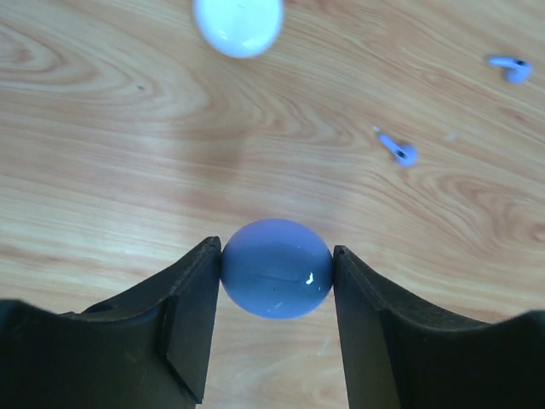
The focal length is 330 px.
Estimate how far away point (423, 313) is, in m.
0.07
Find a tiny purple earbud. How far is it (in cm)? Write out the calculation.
Location: (517, 70)
Endpoints: (506, 80), (512, 57)
Size in the image = √((512 − 506)² + (80 − 57)²) = 24 px
Physical size ≈ 1.7 cm
Distance from the camera = focal length × physical size / size in the image = 330 × 1.7 / 24 = 23.4 cm
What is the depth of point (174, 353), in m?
0.08
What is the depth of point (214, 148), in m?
0.22
